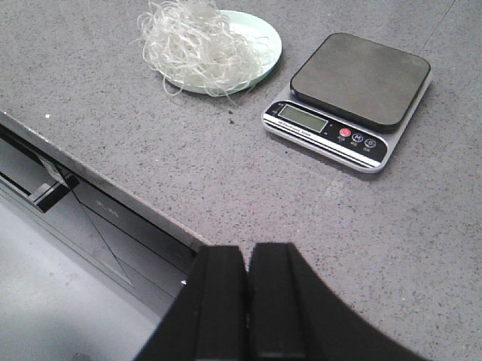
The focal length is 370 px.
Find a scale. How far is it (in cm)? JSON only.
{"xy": [347, 107], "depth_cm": 42.0}
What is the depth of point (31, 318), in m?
1.128
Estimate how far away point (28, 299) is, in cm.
116.4
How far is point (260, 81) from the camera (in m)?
0.504
